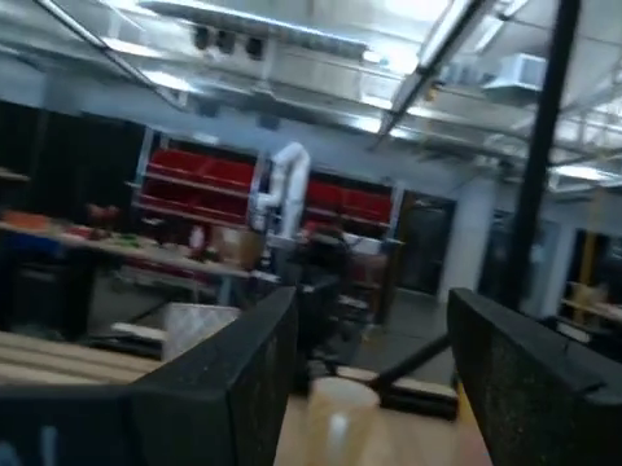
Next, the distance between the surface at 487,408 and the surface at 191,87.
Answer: 5.09 metres.
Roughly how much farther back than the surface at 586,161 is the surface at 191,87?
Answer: 0.85 metres.
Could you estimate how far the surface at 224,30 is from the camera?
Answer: 3.86 metres.
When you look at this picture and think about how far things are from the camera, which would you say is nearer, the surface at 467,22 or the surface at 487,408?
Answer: The surface at 487,408.
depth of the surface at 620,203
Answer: 4.13 metres.
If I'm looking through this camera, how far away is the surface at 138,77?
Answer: 4.71 metres.
